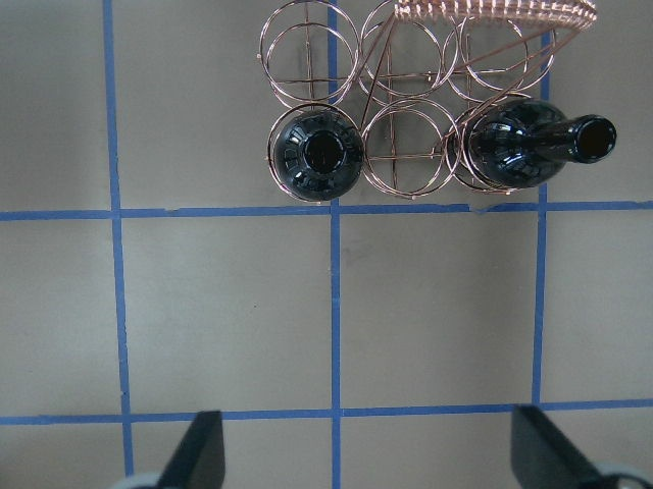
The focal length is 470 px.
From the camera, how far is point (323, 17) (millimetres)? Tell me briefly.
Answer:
Point (323, 17) appears at a camera distance of 513 millimeters.
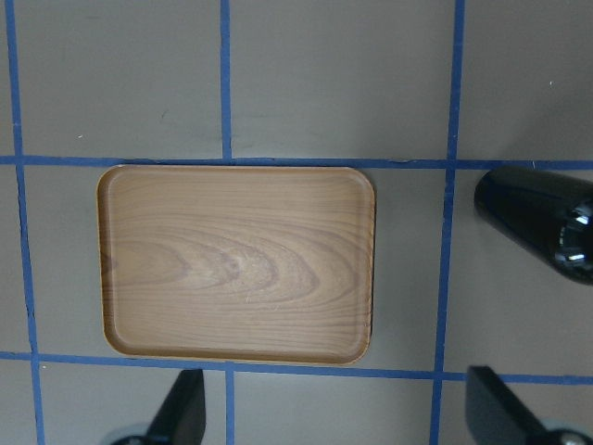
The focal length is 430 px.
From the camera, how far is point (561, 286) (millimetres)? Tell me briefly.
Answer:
Point (561, 286) appears at a camera distance of 470 millimeters.
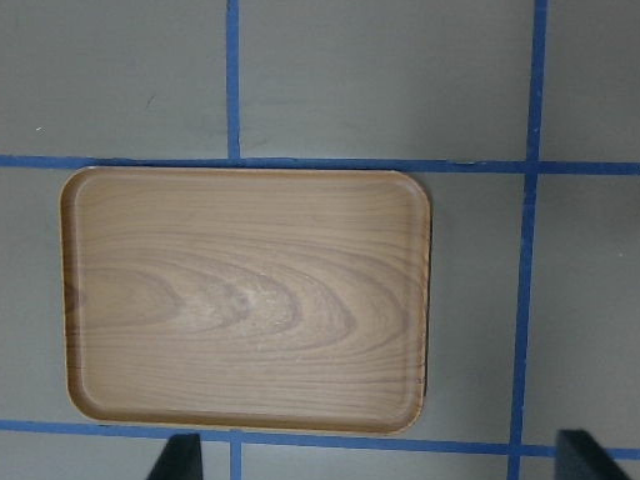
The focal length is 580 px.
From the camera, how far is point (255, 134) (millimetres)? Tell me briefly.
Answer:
Point (255, 134) appears at a camera distance of 479 millimeters.
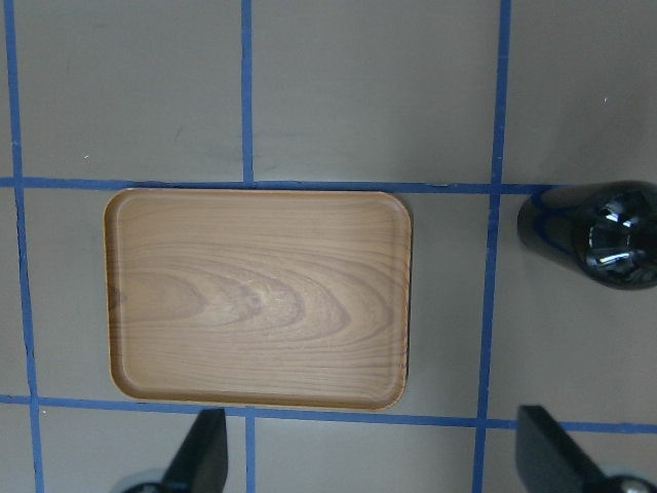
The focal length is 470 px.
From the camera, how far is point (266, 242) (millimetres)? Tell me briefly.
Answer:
Point (266, 242) appears at a camera distance of 482 millimeters.
